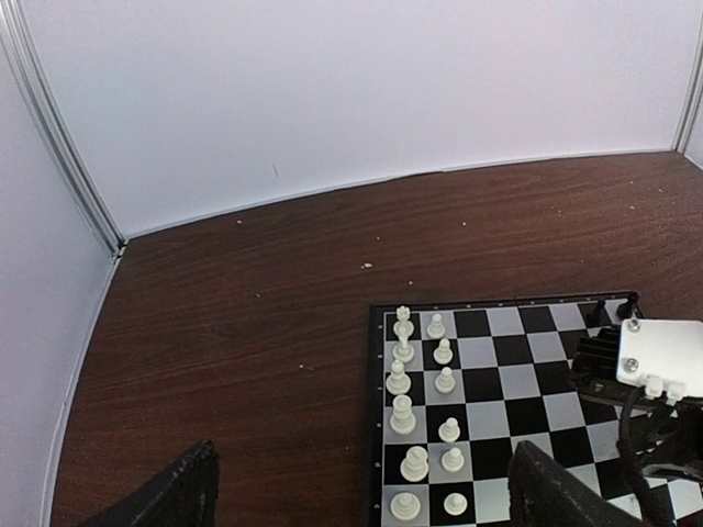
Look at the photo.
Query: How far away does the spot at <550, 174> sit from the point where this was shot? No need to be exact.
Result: 0.53 m
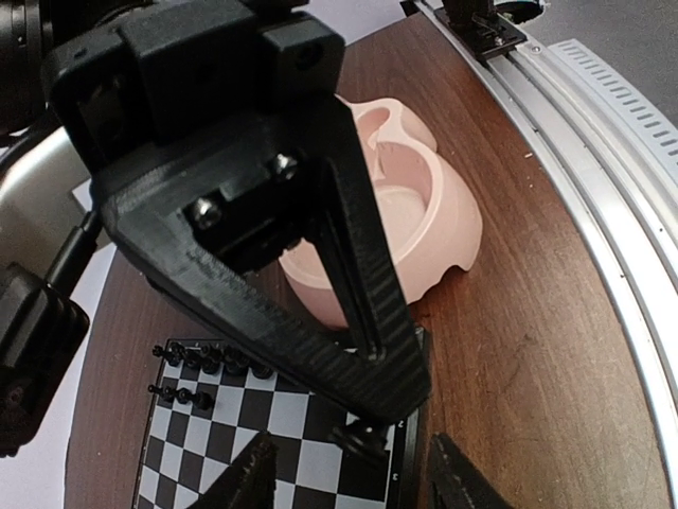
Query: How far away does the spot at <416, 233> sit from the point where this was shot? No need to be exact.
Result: 0.21 m
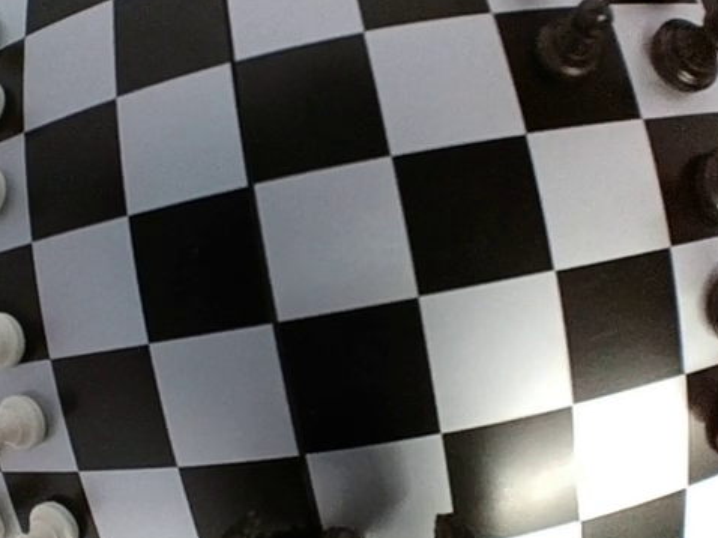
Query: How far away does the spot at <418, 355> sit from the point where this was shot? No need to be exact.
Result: 0.11 m
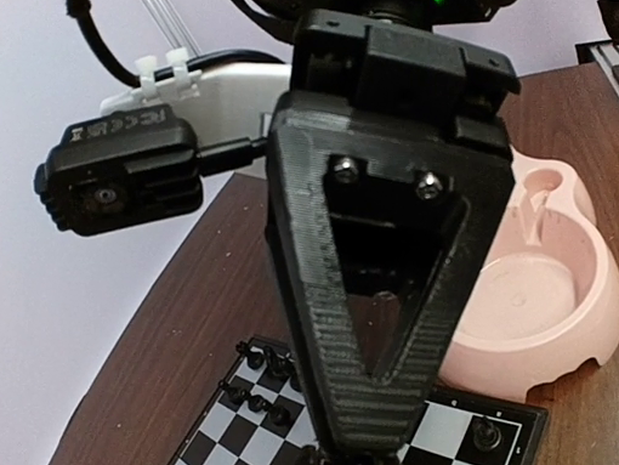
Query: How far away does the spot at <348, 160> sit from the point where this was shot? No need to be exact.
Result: 0.10 m
